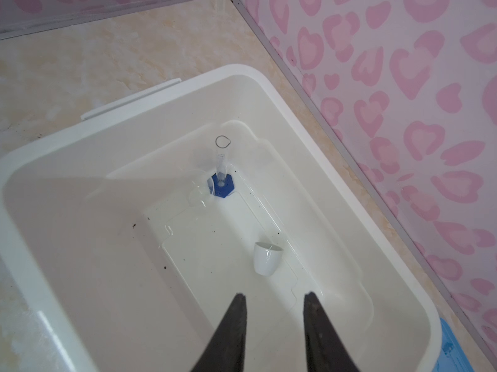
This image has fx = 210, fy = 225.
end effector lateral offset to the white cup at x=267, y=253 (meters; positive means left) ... 0.006
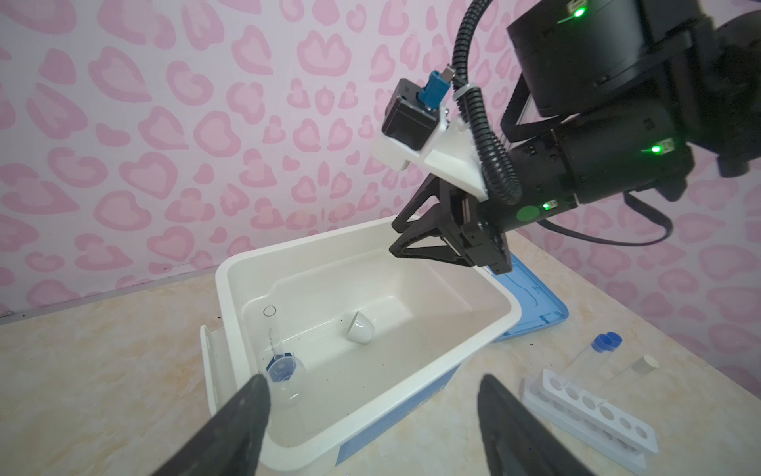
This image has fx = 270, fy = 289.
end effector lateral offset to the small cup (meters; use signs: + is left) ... 0.012
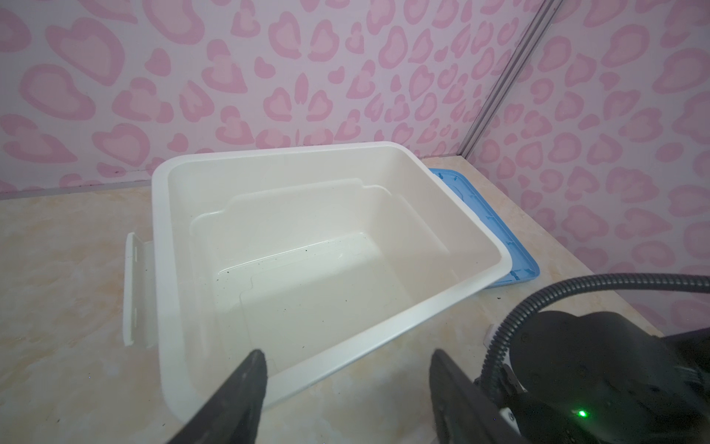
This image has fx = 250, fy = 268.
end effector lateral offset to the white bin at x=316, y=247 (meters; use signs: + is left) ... 0.046
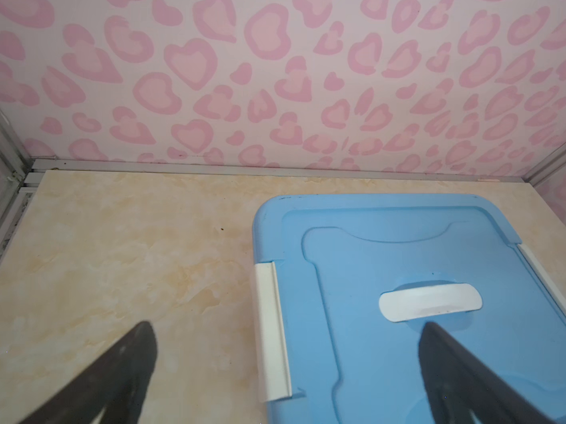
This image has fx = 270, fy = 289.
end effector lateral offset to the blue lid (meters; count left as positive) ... -0.073
